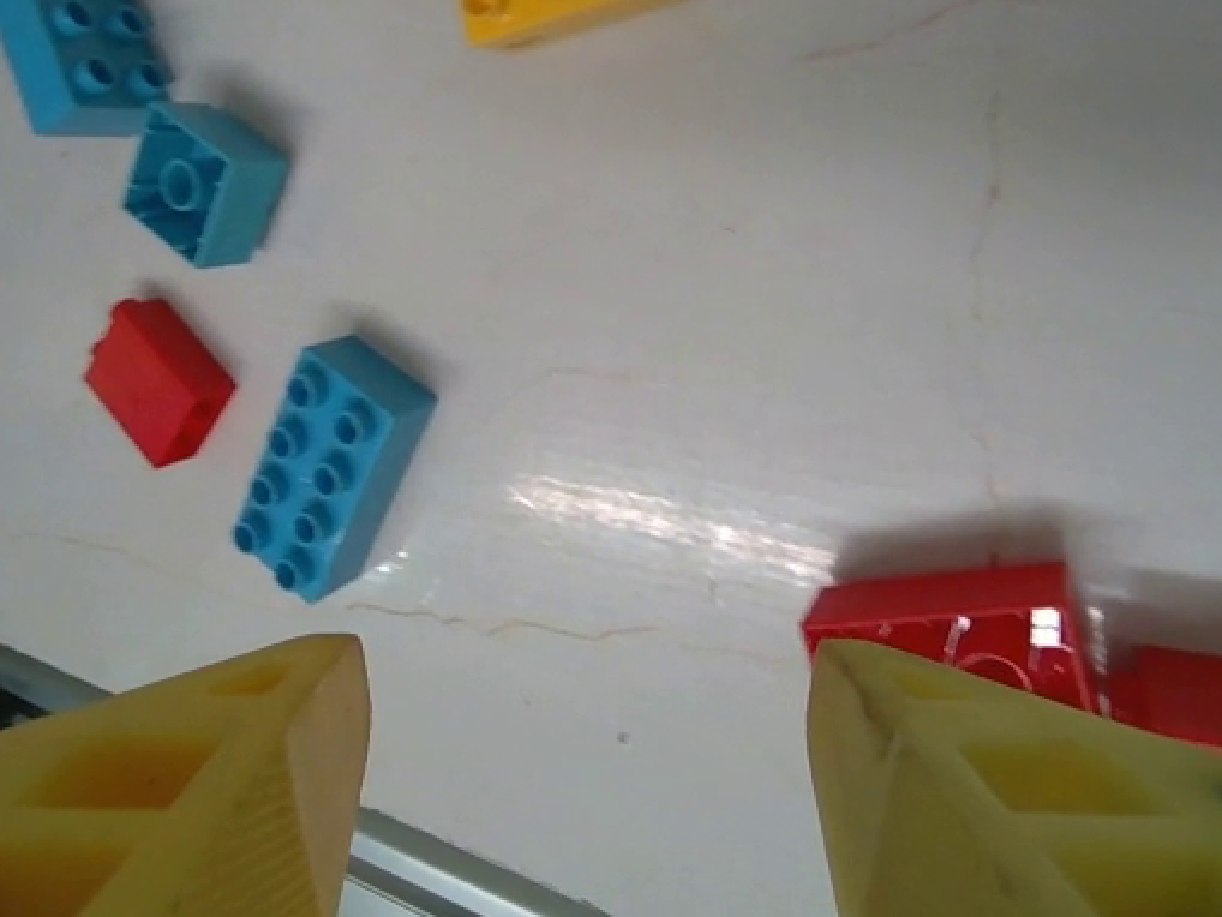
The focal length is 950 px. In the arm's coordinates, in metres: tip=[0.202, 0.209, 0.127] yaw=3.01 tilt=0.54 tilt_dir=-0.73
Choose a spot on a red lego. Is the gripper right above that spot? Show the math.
Red lego: pixel (152, 375)
Going straight down, the gripper lands at: (834, 425)
Gap right in the picture ≈ -0.187 m
Gap up in the picture ≈ -0.006 m (measured parallel to the ground, though from here the point appears above the landing spot)
Picture right, in the arm's axes = (cos(yaw), sin(yaw)) = (cos(3.01), sin(3.01)) = (-0.991, 0.131)
Picture up, in the arm's axes = (-sin(yaw), cos(yaw)) = (-0.131, -0.991)
Move = gap right × picture right + gap up × picture up = -0.187 × (-0.991, 0.131) + (-0.006) × (-0.131, -0.991) = (0.186, -0.019) m
Goal = tip + move = (0.202, 0.209) + (0.186, -0.019) = (0.388, 0.190) m
Length of the move = √(0.186² + (-0.019)²) = 0.187 m
Lined up (within 0.02 m)? 0.187 ≥ 0.02, so no
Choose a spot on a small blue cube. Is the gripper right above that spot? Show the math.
Small blue cube: pixel (205, 188)
Going straight down, the gripper lands at: (834, 425)
Gap right in the picture ≈ -0.156 m
Gap up in the picture ≈ 0.047 m
Picture right, in the arm's axes = (cos(yaw), sin(yaw)) = (cos(3.01), sin(3.01)) = (-0.991, 0.131)
Picture up, in the arm's axes = (-sin(yaw), cos(yaw)) = (-0.131, -0.991)
Move = gap right × picture right + gap up × picture up = -0.156 × (-0.991, 0.131) + 0.047 × (-0.131, -0.991) = (0.148, -0.067) m
Goal = tip + move = (0.202, 0.209) + (0.148, -0.067) = (0.350, 0.142) m
Length of the move = √(0.148² + (-0.067)²) = 0.162 m
Lined up (within 0.02 m)? 0.162 ≥ 0.02, so no
